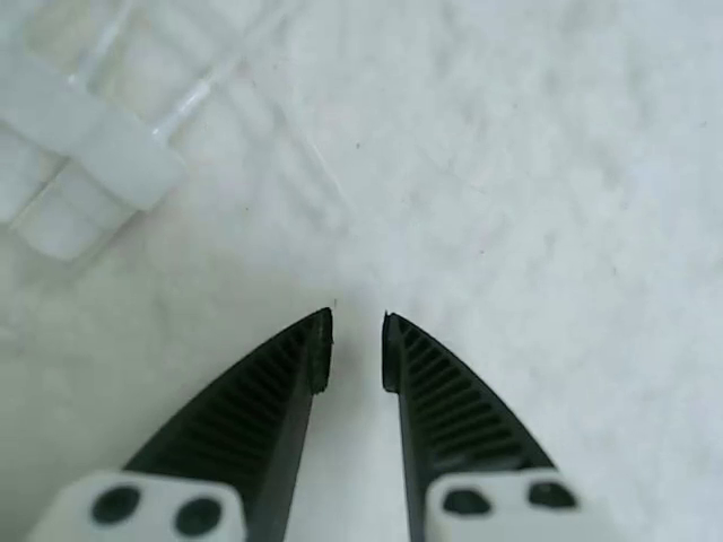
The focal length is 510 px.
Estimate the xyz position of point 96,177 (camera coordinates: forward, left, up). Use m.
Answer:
(0.136, 0.073, 0.025)

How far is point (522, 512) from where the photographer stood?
7.3 cm

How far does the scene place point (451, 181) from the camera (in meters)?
0.14

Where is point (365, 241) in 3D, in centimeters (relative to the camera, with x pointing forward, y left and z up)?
(14.0, 0.1, 0.8)

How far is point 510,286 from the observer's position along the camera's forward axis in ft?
0.46

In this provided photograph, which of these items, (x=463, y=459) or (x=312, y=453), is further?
(x=312, y=453)

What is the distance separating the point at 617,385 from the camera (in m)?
0.14

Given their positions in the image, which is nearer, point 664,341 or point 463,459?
point 463,459

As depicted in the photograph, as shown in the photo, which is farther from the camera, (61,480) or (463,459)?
(61,480)

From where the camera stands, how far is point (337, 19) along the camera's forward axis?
0.472 feet

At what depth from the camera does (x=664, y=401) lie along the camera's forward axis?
141 mm

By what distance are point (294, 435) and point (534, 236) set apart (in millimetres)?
83

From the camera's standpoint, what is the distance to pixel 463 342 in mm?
139

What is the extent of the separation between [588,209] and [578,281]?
20mm

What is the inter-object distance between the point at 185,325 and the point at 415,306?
0.205 ft

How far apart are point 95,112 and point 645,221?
15.4 cm

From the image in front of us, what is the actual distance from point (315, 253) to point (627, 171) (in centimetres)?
9.0

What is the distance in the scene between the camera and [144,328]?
13.8cm

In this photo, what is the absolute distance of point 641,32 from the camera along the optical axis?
0.15 metres

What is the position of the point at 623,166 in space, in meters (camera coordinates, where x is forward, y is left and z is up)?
(0.144, -0.071, 0.029)

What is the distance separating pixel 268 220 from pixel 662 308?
112 millimetres
